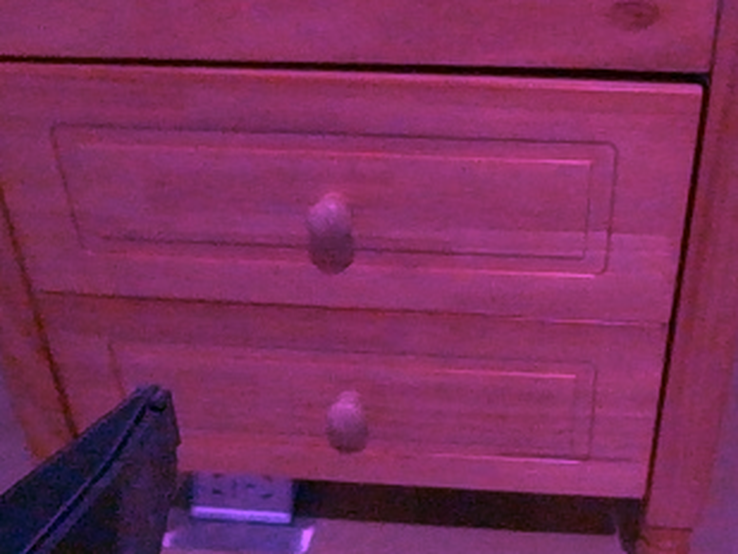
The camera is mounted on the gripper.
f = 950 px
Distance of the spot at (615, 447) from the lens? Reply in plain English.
About 594 millimetres.
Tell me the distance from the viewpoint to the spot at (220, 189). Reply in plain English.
Somewhere near 534 millimetres.
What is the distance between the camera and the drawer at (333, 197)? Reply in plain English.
521 millimetres or so.
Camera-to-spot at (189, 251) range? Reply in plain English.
Its depth is about 563 millimetres.
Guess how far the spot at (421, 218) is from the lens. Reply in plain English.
Around 519 millimetres.
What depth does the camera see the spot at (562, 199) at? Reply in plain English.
The camera is 496 millimetres from the spot at (562, 199).
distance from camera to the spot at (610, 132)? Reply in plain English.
It's roughly 470 millimetres from the lens.
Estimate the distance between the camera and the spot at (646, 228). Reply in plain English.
It's roughly 497 millimetres from the lens.
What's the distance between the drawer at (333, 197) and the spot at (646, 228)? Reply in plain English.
Around 170 millimetres.
